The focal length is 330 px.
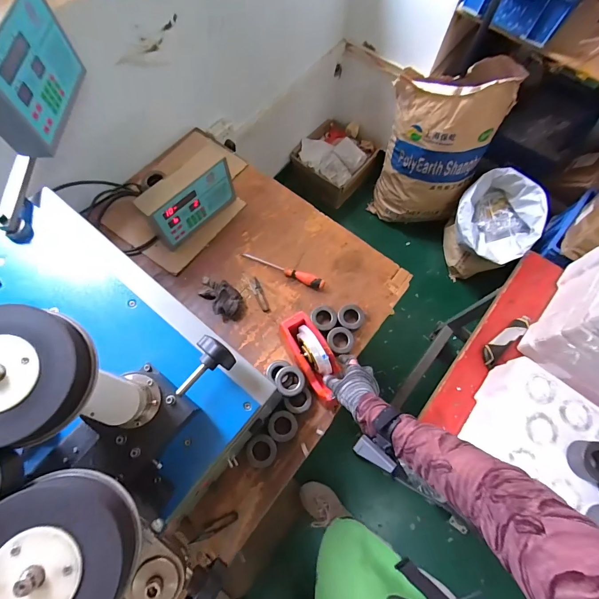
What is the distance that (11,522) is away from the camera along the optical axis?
27.7cm

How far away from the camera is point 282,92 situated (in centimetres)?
120.5

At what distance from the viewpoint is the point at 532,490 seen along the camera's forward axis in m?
0.315

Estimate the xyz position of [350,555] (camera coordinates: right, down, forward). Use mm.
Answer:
(91, 457, 588)

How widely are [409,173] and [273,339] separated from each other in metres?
0.965

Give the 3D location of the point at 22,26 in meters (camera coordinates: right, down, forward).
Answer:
(-0.415, -0.409, 0.494)

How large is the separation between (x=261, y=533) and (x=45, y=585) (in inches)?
42.36

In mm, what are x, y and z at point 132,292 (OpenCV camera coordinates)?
(-286, -13, 566)

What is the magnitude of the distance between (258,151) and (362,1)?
645mm

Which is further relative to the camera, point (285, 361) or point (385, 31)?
point (385, 31)

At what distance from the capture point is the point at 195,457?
51.0 centimetres

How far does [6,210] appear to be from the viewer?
53.6cm

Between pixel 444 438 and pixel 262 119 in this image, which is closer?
pixel 444 438

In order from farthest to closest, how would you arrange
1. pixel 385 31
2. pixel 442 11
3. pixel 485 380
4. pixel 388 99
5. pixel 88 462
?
pixel 388 99
pixel 385 31
pixel 442 11
pixel 485 380
pixel 88 462

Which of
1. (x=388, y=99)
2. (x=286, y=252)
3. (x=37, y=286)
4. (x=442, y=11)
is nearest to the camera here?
(x=37, y=286)

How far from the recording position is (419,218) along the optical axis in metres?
1.509

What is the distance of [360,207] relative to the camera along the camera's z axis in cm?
160.9

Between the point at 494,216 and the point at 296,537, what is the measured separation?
145.3 centimetres

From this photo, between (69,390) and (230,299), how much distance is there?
45.1 cm

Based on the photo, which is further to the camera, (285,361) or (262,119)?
(262,119)

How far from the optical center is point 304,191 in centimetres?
154.4

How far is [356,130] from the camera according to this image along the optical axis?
1583 mm

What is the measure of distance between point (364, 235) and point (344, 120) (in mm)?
562
